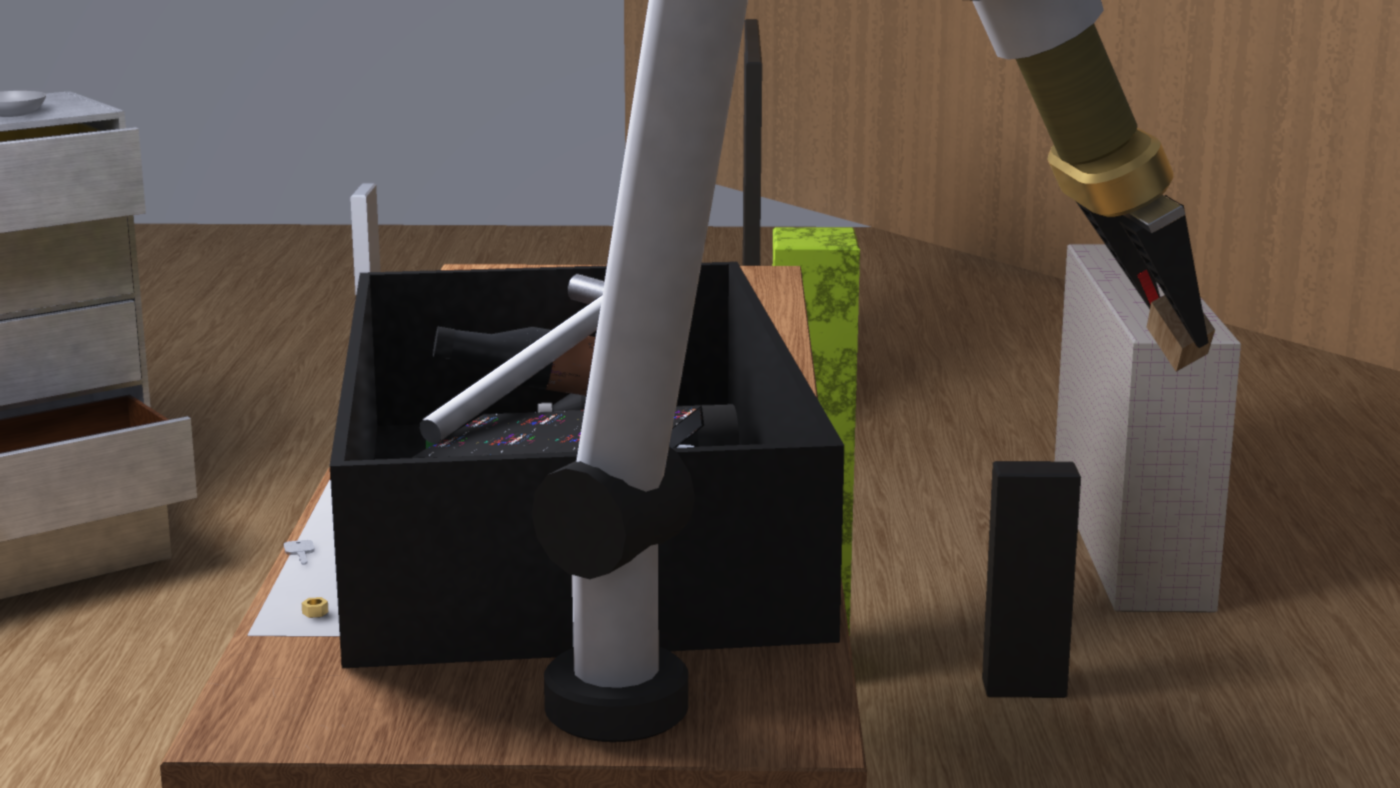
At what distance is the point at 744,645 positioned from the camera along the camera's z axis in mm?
1608

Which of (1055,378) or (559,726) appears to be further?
(1055,378)

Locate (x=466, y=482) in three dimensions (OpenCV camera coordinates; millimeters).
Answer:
(-180, 68, 1536)

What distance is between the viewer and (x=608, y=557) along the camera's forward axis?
1408 mm

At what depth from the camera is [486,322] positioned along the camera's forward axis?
2.108 meters

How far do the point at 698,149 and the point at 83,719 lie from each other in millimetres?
2144

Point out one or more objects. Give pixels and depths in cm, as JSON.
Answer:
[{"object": "key", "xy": [299, 549], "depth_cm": 179.6}]

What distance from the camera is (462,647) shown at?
5.176ft

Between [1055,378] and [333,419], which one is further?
[1055,378]

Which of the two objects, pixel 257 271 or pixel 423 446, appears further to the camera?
pixel 257 271

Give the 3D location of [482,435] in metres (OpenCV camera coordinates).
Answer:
(-0.199, 0.038, 1.821)

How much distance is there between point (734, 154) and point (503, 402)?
4.807 meters

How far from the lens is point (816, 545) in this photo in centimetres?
158.9

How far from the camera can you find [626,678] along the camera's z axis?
146.1 cm

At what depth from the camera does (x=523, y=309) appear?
2.108m

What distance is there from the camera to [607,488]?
1392 mm

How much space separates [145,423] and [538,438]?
2062 mm

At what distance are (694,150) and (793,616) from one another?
45.6 cm
